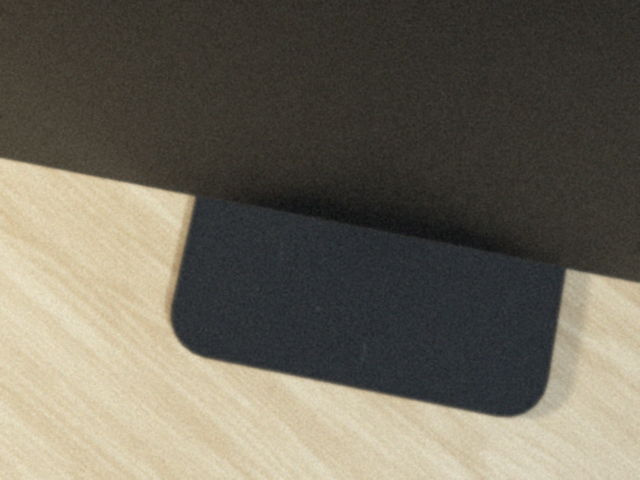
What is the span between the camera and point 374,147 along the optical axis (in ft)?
0.732

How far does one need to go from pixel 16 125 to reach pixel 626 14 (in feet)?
0.792

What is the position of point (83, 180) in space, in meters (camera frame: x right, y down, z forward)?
(-0.142, -0.036, 0.467)

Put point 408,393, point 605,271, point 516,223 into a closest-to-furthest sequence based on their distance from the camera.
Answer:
point 516,223, point 605,271, point 408,393

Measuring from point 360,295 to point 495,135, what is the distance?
266 millimetres

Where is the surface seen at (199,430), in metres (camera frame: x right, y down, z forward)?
(-0.069, 0.110, 0.449)

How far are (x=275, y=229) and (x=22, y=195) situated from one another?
0.154 meters

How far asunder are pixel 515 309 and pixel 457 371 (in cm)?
4.9

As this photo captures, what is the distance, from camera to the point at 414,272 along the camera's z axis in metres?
0.449

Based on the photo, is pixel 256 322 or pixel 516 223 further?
pixel 256 322

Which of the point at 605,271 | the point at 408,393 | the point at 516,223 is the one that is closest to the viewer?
the point at 516,223

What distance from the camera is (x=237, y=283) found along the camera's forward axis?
1.473 ft

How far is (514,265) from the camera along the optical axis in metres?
0.450

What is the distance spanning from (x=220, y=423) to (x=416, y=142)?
28.6 cm

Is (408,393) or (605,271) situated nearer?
(605,271)

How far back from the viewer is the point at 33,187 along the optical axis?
1.531ft

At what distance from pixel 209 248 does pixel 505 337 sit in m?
0.177

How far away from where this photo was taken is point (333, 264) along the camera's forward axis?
0.450 m

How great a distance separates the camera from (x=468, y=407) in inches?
17.31

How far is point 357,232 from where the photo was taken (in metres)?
0.452

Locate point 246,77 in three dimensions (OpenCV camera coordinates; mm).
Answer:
(-17, -38, 183)

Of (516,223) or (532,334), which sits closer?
(516,223)

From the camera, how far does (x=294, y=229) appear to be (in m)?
0.453
